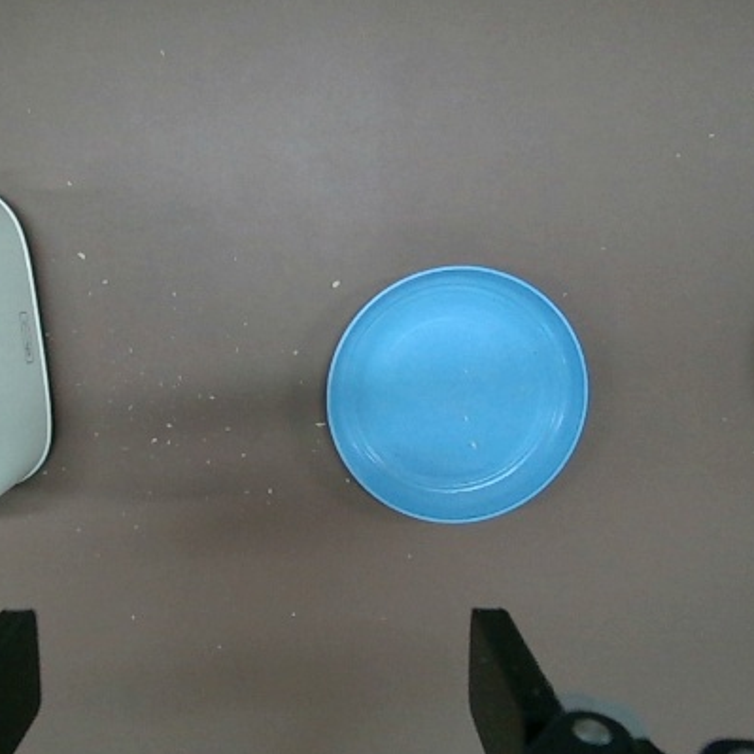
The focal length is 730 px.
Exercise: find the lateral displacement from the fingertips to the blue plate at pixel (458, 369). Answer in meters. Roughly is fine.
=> right by 0.13 meters
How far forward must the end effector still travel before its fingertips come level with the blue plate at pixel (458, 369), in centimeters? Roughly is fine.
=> about 41 centimeters
